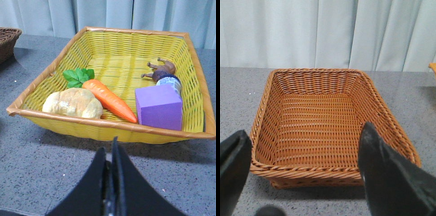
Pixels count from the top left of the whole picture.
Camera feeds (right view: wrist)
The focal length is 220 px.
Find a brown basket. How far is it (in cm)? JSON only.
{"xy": [322, 122], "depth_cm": 46.7}
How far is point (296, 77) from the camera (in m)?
0.561
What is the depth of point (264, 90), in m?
0.462
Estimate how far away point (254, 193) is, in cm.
32.2
